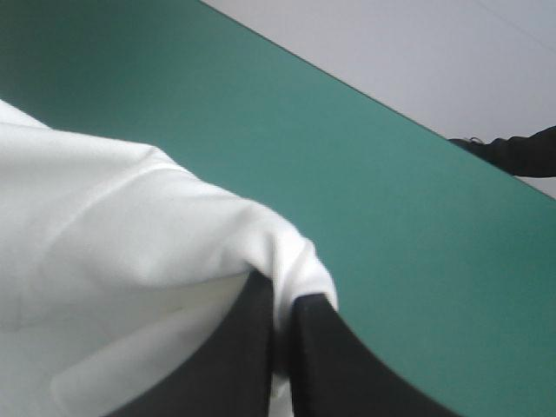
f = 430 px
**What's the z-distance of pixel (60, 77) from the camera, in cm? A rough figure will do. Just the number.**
37

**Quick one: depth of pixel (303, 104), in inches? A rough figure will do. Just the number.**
18

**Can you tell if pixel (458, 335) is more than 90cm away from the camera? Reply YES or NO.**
NO

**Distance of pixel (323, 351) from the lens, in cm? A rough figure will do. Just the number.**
8

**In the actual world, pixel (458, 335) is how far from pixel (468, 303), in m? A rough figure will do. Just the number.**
0.04

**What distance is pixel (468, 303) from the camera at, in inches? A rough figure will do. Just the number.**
17

